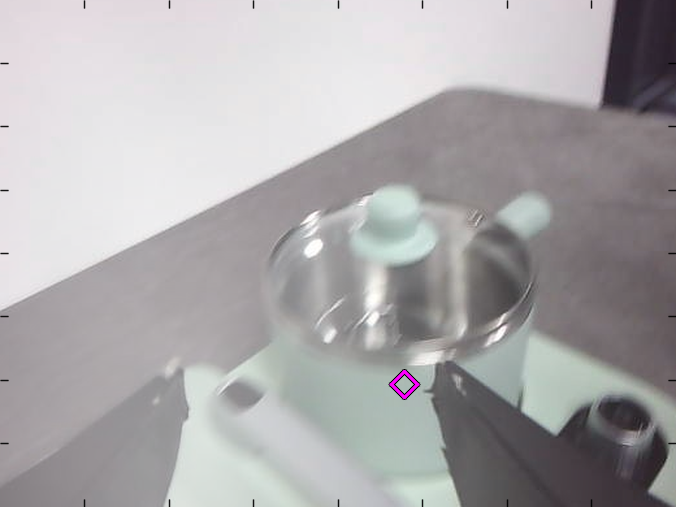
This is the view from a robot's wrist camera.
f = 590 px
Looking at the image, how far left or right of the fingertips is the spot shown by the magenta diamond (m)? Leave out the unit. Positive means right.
0.05

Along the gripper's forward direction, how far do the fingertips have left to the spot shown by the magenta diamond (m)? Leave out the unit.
0.15

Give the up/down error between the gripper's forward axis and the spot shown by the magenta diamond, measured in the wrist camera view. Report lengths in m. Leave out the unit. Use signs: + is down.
0.10

